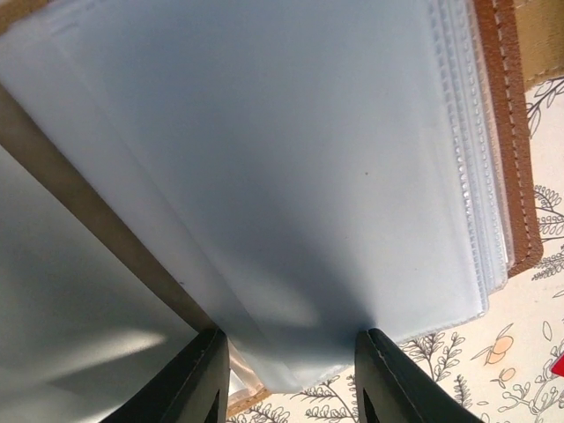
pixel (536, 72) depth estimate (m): 0.08
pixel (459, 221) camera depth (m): 0.08
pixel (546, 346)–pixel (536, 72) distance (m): 0.12
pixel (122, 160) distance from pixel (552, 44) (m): 0.09
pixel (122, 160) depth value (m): 0.06
